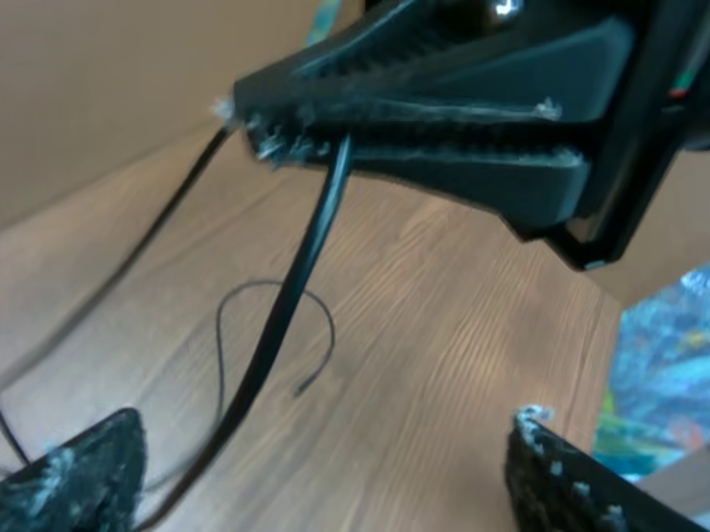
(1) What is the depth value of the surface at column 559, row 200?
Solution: 11.6 centimetres
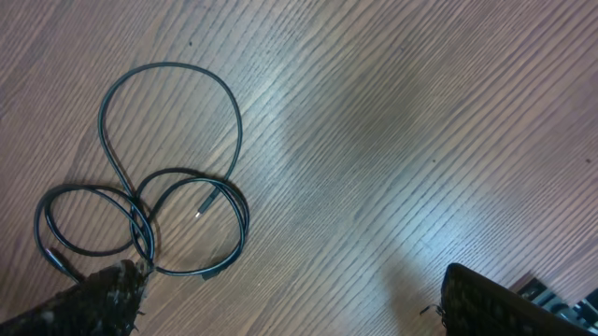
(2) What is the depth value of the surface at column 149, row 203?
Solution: 34.7 centimetres
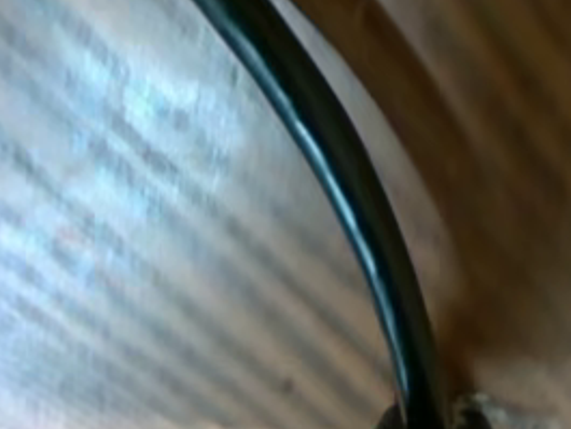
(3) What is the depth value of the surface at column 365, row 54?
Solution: 6.5 centimetres
